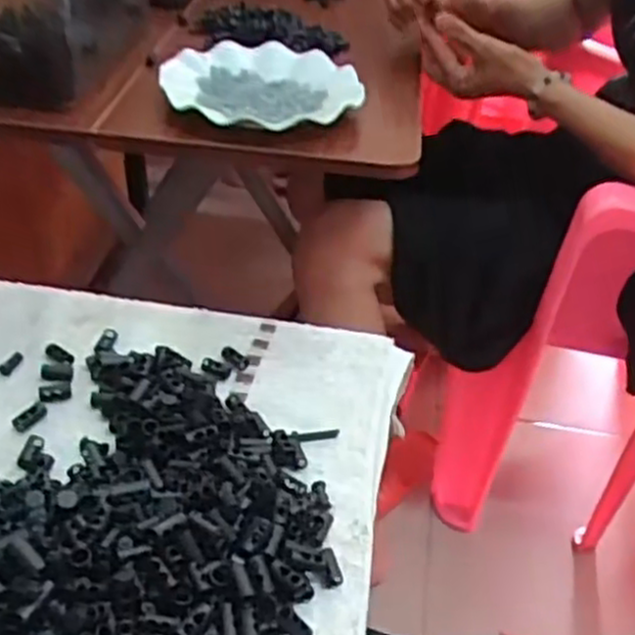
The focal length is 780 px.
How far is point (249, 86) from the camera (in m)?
0.726
